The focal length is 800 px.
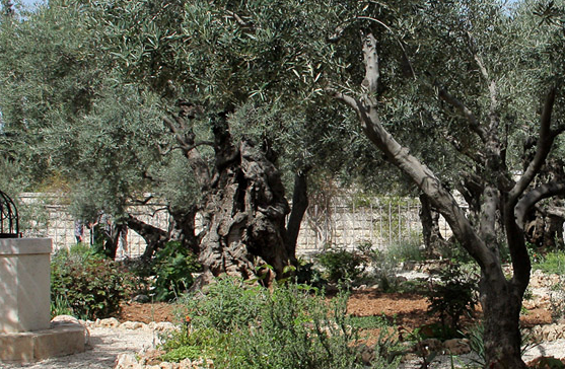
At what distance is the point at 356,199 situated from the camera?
24528 millimetres

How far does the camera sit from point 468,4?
7.23 m

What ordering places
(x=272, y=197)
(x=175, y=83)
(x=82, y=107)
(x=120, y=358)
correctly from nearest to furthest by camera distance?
(x=175, y=83), (x=120, y=358), (x=272, y=197), (x=82, y=107)

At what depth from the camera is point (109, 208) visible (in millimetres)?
17201

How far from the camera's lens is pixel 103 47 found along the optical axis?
6026mm

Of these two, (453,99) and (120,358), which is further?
(120,358)

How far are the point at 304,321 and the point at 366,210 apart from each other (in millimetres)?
19784

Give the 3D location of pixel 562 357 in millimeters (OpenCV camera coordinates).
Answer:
(2521, 1572, 6967)

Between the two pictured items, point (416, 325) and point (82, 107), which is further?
point (82, 107)

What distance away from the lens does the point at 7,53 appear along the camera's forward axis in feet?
49.2

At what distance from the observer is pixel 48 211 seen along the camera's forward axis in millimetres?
22374

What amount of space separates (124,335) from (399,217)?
15.0 metres

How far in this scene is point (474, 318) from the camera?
893cm

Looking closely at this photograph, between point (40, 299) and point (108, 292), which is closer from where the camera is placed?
point (40, 299)

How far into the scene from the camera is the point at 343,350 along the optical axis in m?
5.10

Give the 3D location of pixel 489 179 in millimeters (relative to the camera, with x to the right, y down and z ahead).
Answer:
(2043, -43, 7715)

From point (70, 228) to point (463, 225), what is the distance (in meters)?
21.9

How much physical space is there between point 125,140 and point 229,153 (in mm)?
2714

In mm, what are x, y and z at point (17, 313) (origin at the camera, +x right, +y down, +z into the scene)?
(-2826, 1400, 9291)

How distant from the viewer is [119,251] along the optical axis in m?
25.6

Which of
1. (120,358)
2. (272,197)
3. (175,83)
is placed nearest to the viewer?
(175,83)

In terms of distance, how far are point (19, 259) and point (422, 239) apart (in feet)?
47.6

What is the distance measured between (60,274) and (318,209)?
1437 cm
